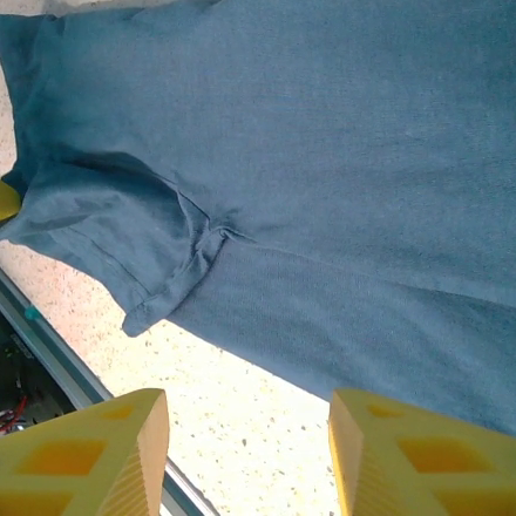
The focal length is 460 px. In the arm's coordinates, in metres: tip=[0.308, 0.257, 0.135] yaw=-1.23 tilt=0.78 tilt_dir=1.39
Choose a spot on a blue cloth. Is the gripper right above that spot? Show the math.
Blue cloth: at (341, 172)
Going straight down, the gripper lands at: (445, 299)
Gap right in the picture ≈ -0.047 m
Gap up in the picture ≈ 0.053 m
Picture right, in the arm's axes = (cos(yaw), sin(yaw)) = (cos(-1.23), sin(-1.23)) = (0.334, -0.942)
Picture up, in the arm's axes = (-sin(yaw), cos(yaw)) = (0.942, 0.334)
Move = gap right · picture right + gap up · picture up = -0.047 · (0.334, -0.942) + 0.053 · (0.942, 0.334) = (0.034, 0.062) m
Goal = tip + move = (0.308, 0.257) + (0.034, 0.062) = (0.342, 0.319) m
Distance to move = √(0.034² + 0.062²) = 0.071 m
Lined up (within 0.02 m)? 0.071 ≥ 0.02, so no
